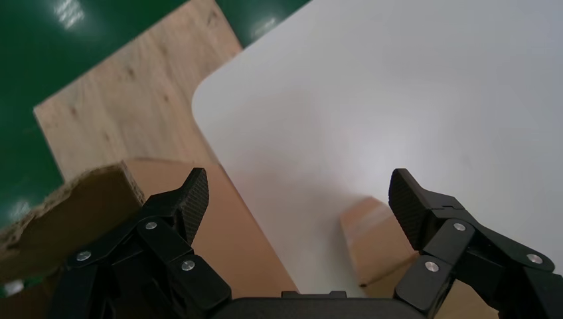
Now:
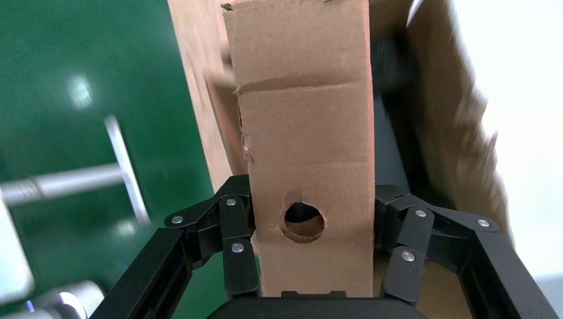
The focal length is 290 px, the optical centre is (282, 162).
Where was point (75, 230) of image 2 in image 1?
out of view
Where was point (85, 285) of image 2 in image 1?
out of view
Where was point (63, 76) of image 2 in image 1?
out of view
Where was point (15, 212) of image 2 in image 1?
out of view
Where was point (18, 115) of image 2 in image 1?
out of view
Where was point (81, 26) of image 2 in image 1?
out of view
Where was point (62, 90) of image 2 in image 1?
out of view
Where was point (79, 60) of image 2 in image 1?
out of view
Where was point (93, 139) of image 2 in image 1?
out of view
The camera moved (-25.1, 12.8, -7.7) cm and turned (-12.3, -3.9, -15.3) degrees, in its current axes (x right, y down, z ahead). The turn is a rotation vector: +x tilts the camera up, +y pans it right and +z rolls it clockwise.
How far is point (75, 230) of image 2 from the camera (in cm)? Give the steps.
In image 1: out of view, so can't triangulate
Estimated depth ≈ 149.2 cm
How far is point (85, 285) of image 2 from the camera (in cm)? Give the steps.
In image 1: out of view, so can't triangulate
Estimated depth ≈ 148.3 cm
